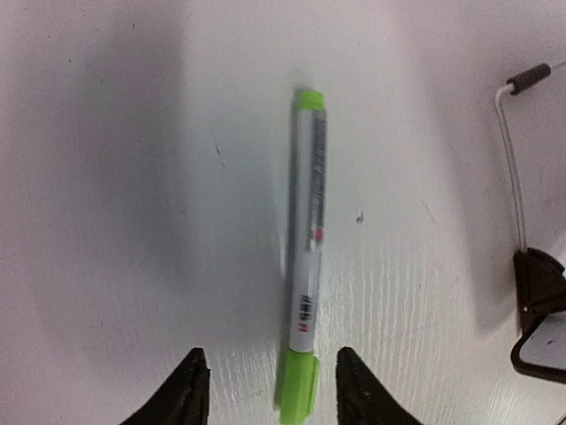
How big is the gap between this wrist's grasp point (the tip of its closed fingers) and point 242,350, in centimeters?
2.7

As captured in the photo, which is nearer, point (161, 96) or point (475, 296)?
point (161, 96)

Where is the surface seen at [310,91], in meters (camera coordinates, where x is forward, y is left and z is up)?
(0.114, -0.014, 0.046)

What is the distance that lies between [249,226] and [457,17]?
16.8 cm

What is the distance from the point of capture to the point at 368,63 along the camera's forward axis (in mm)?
120

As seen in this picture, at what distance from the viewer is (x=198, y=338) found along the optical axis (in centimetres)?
11.2

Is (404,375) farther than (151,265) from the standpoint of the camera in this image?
Yes

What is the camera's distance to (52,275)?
9.9 cm

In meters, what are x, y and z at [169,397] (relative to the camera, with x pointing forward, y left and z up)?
(0.062, 0.026, -0.048)

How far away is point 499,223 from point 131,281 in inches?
7.46

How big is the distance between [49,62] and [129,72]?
1.62 inches

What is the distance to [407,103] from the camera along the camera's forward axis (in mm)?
125

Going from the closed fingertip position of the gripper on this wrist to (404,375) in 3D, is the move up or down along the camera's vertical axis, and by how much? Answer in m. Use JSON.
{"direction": "down", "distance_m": 0.038}

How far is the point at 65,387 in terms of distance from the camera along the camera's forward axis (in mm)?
101

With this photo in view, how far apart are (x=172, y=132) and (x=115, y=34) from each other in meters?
0.053

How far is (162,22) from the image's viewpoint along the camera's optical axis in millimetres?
103

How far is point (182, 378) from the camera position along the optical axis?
7.1 cm

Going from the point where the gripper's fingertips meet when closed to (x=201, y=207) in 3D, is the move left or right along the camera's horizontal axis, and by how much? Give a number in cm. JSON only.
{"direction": "left", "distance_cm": 2.8}

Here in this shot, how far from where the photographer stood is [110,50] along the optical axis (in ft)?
0.328

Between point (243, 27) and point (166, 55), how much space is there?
0.034 m

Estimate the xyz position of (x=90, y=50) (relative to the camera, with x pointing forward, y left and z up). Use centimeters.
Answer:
(9.8, 7.7, 6.6)

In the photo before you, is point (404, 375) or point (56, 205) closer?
point (56, 205)

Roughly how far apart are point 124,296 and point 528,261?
0.214m

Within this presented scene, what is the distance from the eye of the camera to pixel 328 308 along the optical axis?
12.2 cm

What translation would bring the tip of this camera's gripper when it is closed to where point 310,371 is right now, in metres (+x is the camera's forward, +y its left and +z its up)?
(0.024, -0.015, -0.020)
